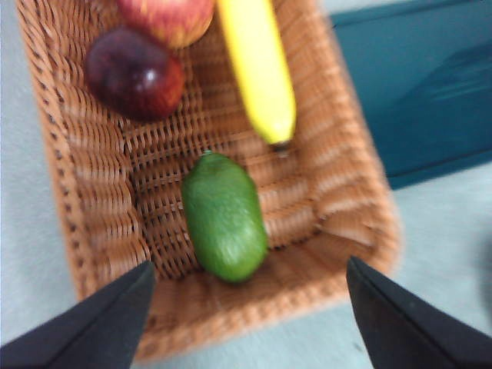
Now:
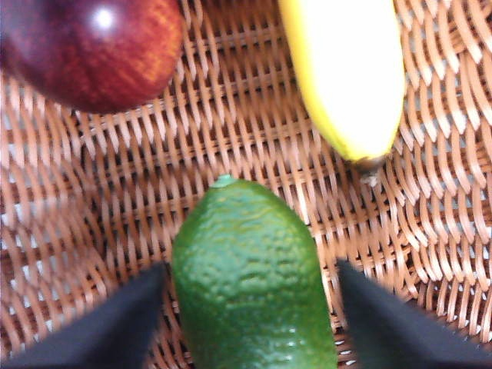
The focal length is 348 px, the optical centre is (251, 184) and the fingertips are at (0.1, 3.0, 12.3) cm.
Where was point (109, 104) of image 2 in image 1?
[150, 115]
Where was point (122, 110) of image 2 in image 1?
[152, 122]
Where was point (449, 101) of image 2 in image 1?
[319, 115]
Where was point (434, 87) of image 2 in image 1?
[313, 108]
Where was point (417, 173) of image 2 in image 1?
[312, 155]
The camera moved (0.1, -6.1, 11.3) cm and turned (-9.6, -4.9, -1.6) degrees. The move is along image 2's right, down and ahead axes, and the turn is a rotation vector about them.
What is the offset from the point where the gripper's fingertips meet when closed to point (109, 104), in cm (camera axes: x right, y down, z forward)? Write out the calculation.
Same point in image 1: (150, 115)
Lens distortion: small
With the camera's turn undone = (150, 115) rotated by (9.6, 4.9, 1.6) degrees = (180, 51)
Parallax in x = 180 - 109 = 71 px
Pixels from centre = 180 - 251 = -71 px
Depth = (focal length · move right - pixels from centre · move ahead) / parallax = (348 · 0.1 - (-71) · 11.3) / 71 = (34.8 - (-802.3)) / 71 = 837.1 / 71 = 11.8 cm
Right of the camera = (x - centre x) · depth / focal length = (109 - 251) · 11.8 / 348 = -4.8 cm
Down from the camera = (y - centre y) · depth / focal length = (104 - 184) · 11.8 / 348 = -2.7 cm
Offset = (right, down, depth) - fingertips = (-4.8, -2.7, 11.8) - (0.1, 3.0, 12.3) = (-4.9, -5.7, -0.5) cm
Between the fingers? no
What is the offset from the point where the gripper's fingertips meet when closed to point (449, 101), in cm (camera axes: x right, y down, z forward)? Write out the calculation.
Same point in image 1: (319, 115)
Lens distortion: small
With the camera's turn undone = (319, 115) rotated by (9.6, 4.9, 1.6) degrees = (358, 52)
Parallax in x = 358 - 449 = -91 px
Pixels from centre = 358 - 251 = 107 px
Depth = (focal length · move right - pixels from centre · move ahead) / parallax = (348 · 0.1 - 107 · 11.3) / (-91) = (34.8 - 1209.1) / (-91) = -1174.3 / (-91) = 12.9 cm
Right of the camera = (x - centre x) · depth / focal length = (449 - 251) · 12.9 / 348 = 7.3 cm
Down from the camera = (y - centre y) · depth / focal length = (101 - 184) · 12.9 / 348 = -3.1 cm
Offset = (right, down, depth) - fingertips = (7.3, -3.1, 12.9) - (0.1, 3.0, 12.3) = (7.2, -6.1, 0.6) cm
Between the fingers? no
